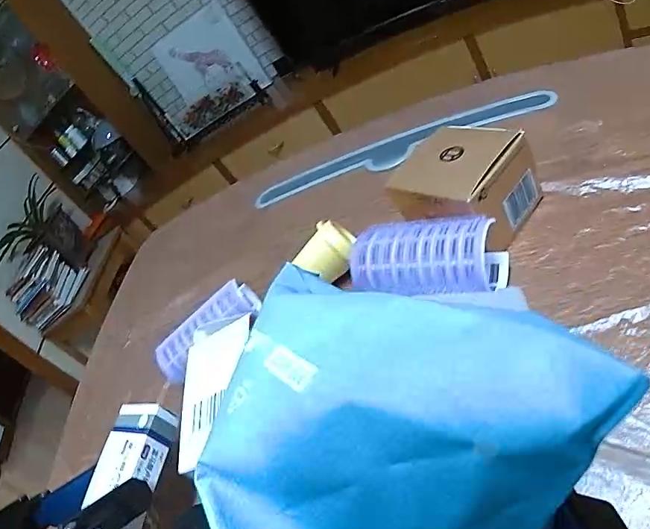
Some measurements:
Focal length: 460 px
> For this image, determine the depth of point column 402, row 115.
0.383 metres.
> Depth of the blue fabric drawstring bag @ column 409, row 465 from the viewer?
0.062 metres.
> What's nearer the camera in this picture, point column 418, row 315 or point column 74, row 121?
Point column 418, row 315.
